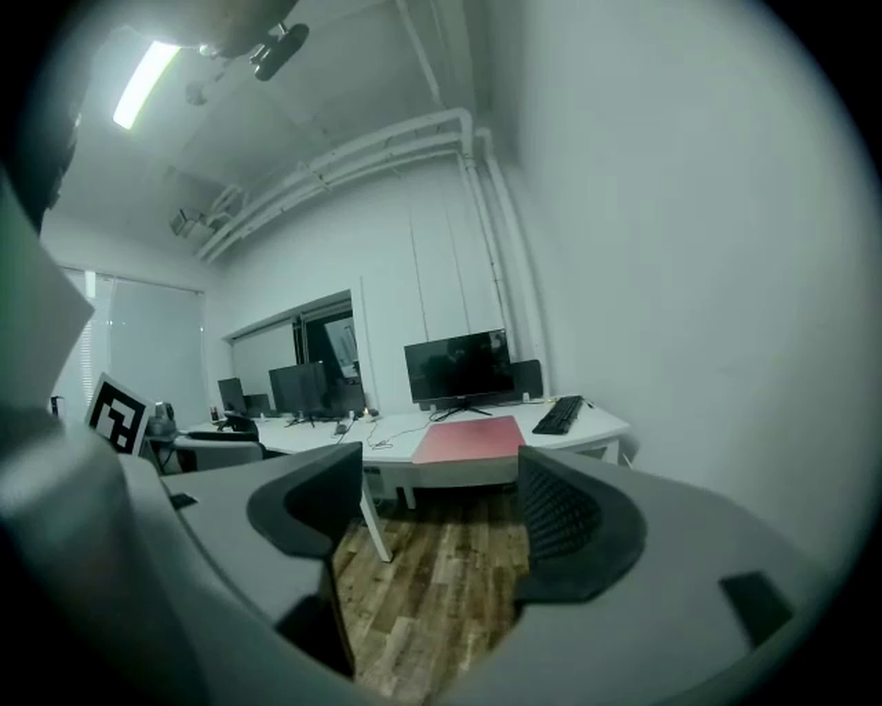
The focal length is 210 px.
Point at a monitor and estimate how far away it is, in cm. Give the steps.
Position in the image: (473, 364)
Edges: (408, 375), (509, 359)
Apparent span = sqrt((509 - 408)**2 + (375 - 359)**2) = 102 px
Physical span ~ 62.0 cm
Depth = focal length * physical span / apparent span = 210 * 62.0 / 102 = 127.6 cm
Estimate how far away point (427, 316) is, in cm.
151.2
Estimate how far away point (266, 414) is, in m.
1.748
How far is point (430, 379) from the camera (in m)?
1.269
